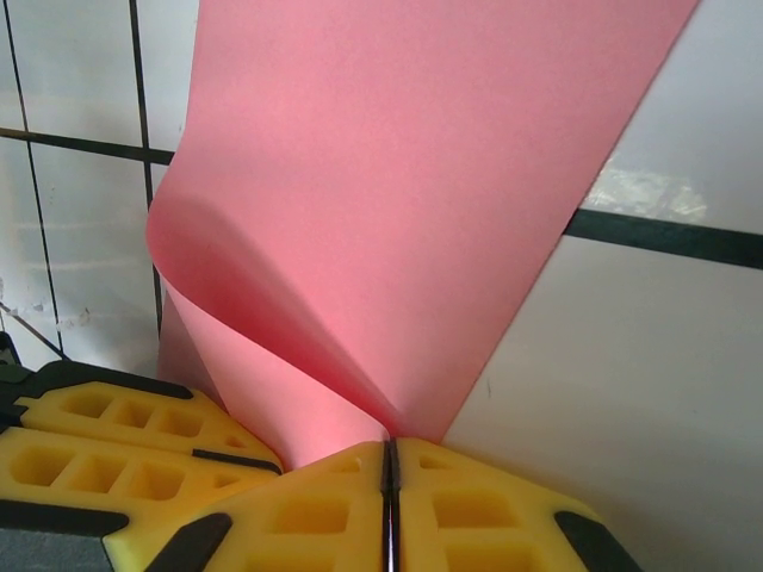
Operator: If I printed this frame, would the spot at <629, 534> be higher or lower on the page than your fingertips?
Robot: The spot at <629, 534> is lower in the frame.
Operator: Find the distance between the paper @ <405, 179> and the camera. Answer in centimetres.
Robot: 8 cm or so.
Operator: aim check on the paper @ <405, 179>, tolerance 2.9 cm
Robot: no
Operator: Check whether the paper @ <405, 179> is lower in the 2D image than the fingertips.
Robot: No.
